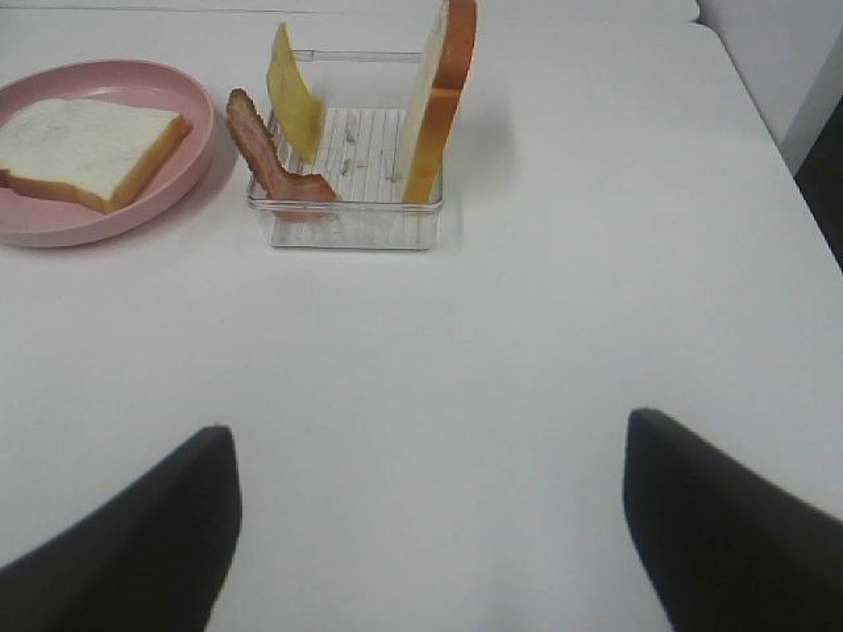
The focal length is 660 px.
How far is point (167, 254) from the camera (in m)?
0.471
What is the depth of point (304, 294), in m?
0.449
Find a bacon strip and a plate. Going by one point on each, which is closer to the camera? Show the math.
Bacon strip: pixel (250, 134), depth ~ 43.9 cm
Plate: pixel (30, 220), depth ~ 48.7 cm
Compare the depths: 43.9 < 48.7
Closer: bacon strip
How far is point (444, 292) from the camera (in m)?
0.450
